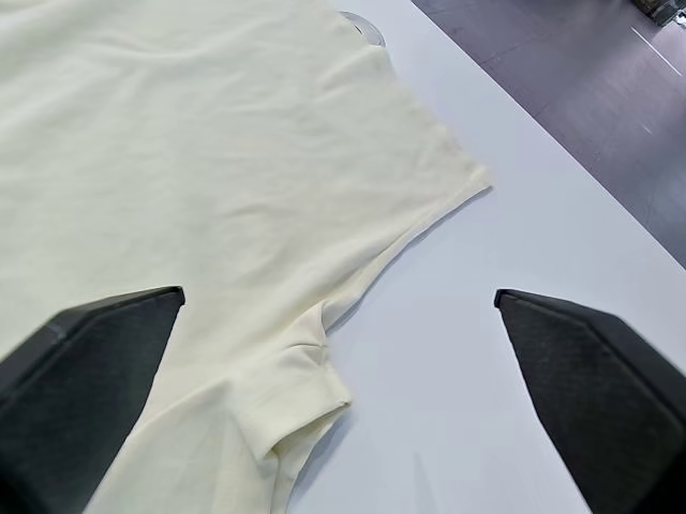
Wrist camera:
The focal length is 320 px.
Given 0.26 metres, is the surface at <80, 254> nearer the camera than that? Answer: yes
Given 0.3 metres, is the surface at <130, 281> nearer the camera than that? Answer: yes
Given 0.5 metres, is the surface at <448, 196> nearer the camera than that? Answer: yes
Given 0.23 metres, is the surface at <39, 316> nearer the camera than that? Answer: yes
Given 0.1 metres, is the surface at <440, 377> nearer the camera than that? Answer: no
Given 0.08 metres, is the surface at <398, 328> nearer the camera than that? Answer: no
